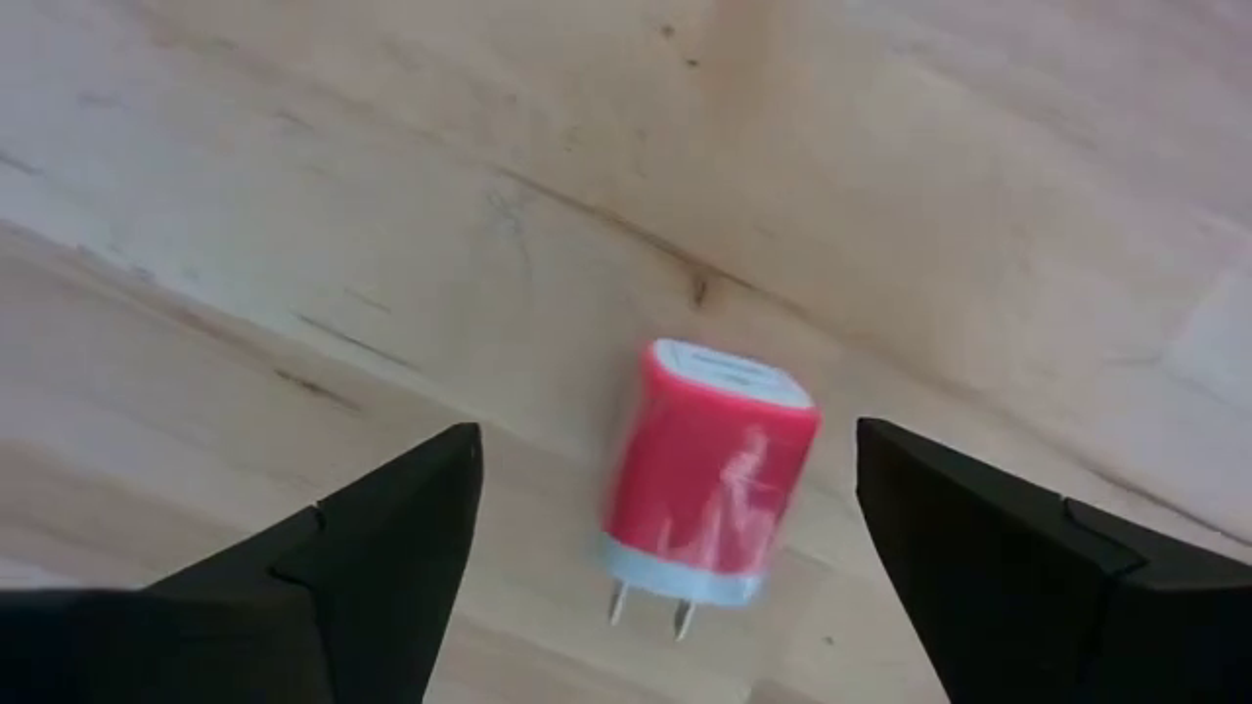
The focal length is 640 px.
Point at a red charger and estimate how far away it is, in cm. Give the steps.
Position in the image: (705, 480)
Edge pixels: (677, 600), (738, 357)
Span in the image = sqrt((738 - 677)**2 + (600 - 357)**2) = 251 px
Real span ~ 4.3 cm
Distance from the camera = focal length * real span / span in the image = 640 * 4.3 / 251 = 11.0 cm
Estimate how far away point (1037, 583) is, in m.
0.067
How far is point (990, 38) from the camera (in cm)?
10.8
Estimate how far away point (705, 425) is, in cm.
10.0
